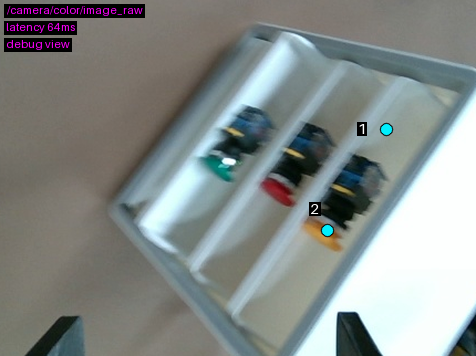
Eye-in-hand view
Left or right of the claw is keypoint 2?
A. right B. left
A
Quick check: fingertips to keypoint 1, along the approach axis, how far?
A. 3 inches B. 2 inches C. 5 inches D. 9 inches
D
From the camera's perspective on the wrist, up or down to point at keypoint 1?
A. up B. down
A
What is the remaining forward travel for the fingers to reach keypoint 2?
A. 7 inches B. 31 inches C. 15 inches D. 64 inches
A
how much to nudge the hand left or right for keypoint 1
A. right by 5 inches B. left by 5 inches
A
